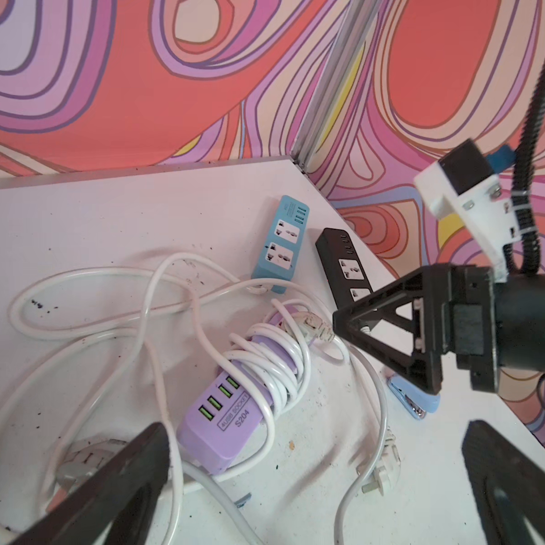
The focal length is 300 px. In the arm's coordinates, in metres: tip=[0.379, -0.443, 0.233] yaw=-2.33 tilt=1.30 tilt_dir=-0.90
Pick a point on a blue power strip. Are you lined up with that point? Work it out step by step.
Blue power strip: pixel (279, 258)
Spot straight below the gripper: (190, 535)
Error right in the picture ≈ 0.035 m
Error up in the picture ≈ 0.275 m
Picture right, in the arm's axes = (cos(yaw), sin(yaw)) = (cos(-2.33), sin(-2.33)) = (-0.688, -0.725)
Picture up, in the arm's axes = (-sin(yaw), cos(yaw)) = (0.725, -0.688)
Move = error right × picture right + error up × picture up = 0.035 × (-0.688, -0.725) + 0.275 × (0.725, -0.688) = (0.175, -0.215) m
Target = tip + move = (0.379, -0.443) + (0.175, -0.215) = (0.554, -0.658) m
Distance to move = √(0.175² + (-0.215)²) = 0.277 m
Lined up (within 0.02 m)? 0.277 ≥ 0.02, so no
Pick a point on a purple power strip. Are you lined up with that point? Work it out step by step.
Purple power strip: pixel (224, 415)
Spot straight below the gripper: (190, 535)
Error right in the picture ≈ -0.002 m
Error up in the picture ≈ 0.062 m
Picture right, in the arm's axes = (cos(yaw), sin(yaw)) = (cos(-2.33), sin(-2.33)) = (-0.688, -0.725)
Picture up, in the arm's axes = (-sin(yaw), cos(yaw)) = (0.725, -0.688)
Move = error right × picture right + error up × picture up = -0.002 × (-0.688, -0.725) + 0.062 × (0.725, -0.688) = (0.046, -0.041) m
Target = tip + move = (0.379, -0.443) + (0.046, -0.041) = (0.425, -0.484) m
Distance to move = √(0.046² + (-0.041)²) = 0.062 m
Lined up (within 0.02 m)? 0.062 ≥ 0.02, so no
